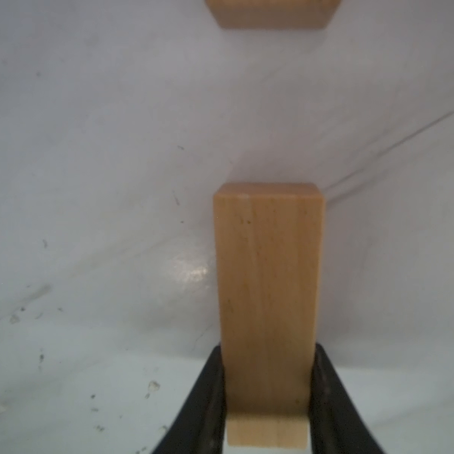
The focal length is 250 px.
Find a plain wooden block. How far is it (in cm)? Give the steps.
Location: (257, 16)
Edges: (213, 14), (333, 14)
Apparent span = 333 - 213 = 120 px
Real span ≈ 3.0 cm
Distance from the camera = focal length · real span / apparent span = 250 · 3.0 / 120 = 6.2 cm
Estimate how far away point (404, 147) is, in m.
0.07
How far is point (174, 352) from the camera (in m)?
0.10
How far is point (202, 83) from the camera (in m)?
0.07
